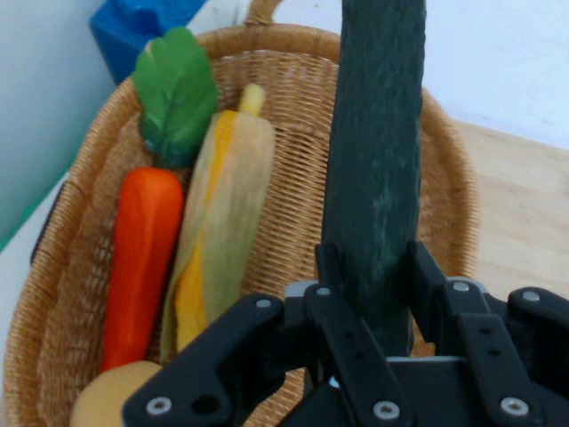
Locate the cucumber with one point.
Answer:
(373, 170)

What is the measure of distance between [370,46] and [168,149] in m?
0.256

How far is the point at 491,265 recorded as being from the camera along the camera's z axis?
424 mm

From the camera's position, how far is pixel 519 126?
0.478 metres

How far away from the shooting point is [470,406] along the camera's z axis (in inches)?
3.99

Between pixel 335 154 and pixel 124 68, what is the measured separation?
1.832 feet

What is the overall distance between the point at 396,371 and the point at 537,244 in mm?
364

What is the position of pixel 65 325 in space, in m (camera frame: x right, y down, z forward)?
(-0.140, 0.072, 0.346)

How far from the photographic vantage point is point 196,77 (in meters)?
0.386

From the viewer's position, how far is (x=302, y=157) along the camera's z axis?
43.9cm

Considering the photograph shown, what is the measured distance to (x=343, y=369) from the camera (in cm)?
10.6

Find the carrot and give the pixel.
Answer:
(137, 258)

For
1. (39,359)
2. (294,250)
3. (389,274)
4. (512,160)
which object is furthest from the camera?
(512,160)

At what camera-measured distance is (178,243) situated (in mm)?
389

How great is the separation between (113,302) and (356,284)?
23.4cm

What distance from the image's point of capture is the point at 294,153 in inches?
17.31

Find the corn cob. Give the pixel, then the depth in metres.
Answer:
[222, 231], 0.358 metres

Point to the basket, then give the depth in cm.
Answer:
(294, 213), 42.0 cm

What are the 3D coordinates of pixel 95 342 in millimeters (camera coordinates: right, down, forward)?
(-128, 88, 367)

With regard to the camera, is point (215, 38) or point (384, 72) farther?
point (215, 38)
